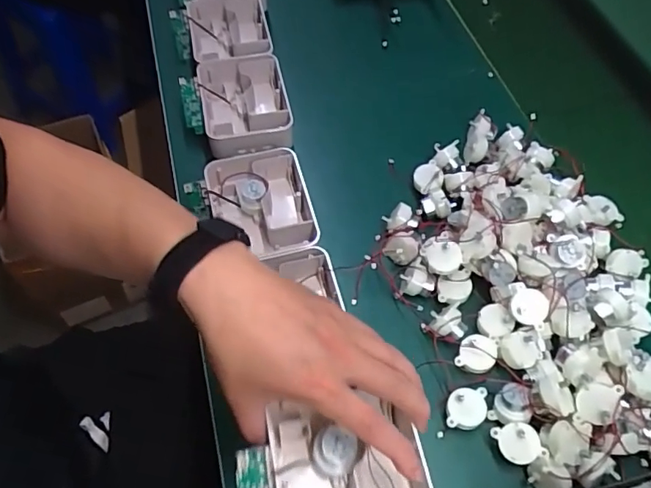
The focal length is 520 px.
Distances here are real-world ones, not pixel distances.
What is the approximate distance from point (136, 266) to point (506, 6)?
0.73 meters

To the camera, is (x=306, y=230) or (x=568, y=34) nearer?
(x=306, y=230)

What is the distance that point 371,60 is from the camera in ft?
2.70

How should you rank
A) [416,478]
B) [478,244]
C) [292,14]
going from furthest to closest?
[292,14] → [478,244] → [416,478]

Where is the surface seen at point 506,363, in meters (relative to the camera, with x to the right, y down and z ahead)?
(0.160, 0.106, 0.462)

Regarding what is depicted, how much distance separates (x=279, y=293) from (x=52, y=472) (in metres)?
0.31

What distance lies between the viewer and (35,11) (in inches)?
44.33

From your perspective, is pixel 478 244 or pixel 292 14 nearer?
pixel 478 244

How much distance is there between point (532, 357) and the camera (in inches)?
18.20

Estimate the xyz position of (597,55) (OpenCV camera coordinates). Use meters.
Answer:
(0.393, -0.273, 0.757)

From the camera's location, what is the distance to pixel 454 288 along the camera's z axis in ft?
1.65

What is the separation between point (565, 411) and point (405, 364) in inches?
6.57

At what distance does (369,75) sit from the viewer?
846 mm

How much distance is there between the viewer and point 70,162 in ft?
1.22

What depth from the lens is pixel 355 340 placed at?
1.086 feet

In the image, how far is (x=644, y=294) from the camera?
1.658 ft

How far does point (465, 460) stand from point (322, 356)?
21.5cm

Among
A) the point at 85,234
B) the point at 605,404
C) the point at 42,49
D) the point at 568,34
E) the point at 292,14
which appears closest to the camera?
the point at 85,234

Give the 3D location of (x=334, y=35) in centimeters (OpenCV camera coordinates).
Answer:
(1.5, -34.3, 85.9)

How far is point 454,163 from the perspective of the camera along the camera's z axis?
1.926 ft

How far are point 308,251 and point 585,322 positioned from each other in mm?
253

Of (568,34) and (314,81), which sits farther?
(314,81)

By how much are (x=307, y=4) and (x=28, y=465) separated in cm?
75.9
